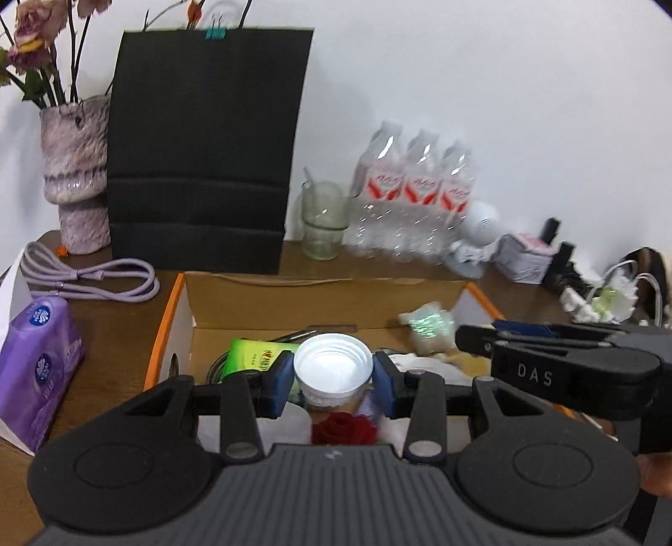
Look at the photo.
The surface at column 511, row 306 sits 49.0 centimeters from the camera.
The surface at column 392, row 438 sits 21.6 centimeters from the camera.
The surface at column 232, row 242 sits 40.9 centimeters from the camera.
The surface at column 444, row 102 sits 43.7 centimeters from the camera.
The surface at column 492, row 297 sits 50.0 centimeters from the camera.
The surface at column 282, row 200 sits 38.8 centimeters from the camera.
